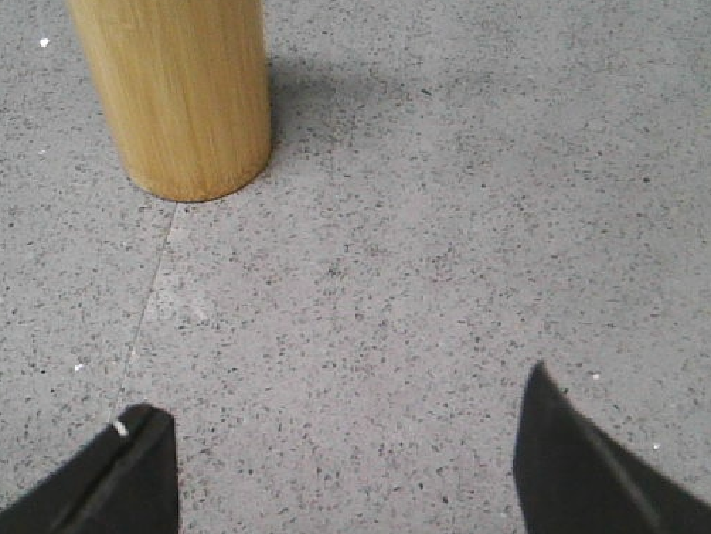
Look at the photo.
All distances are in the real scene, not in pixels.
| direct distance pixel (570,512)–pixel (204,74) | 242mm |
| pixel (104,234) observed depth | 337mm |
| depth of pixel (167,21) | 263mm |
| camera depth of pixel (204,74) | 288mm |
